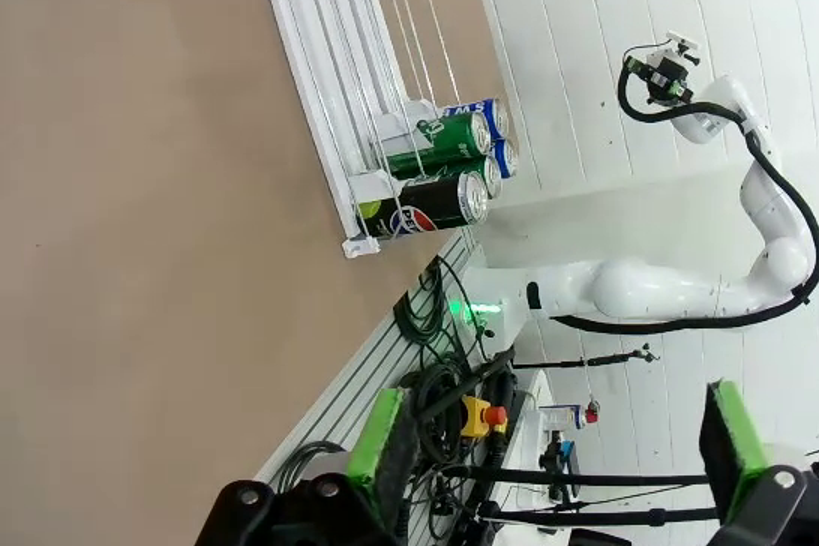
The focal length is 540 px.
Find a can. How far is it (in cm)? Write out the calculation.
Location: (452, 201)
Opposite edges: (361, 216), (486, 195)
Apparent size = √((486 − 361)² + (216 − 195)²) = 127 px
Real size ≈ 13.5 cm
Distance = focal length × real size / apparent size = 540 × 13.5 / 127 = 57.4 cm
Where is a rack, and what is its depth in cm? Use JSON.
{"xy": [335, 26], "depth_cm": 58.2}
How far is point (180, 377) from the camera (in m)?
0.355
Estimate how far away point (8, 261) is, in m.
0.238
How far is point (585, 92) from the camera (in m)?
1.961
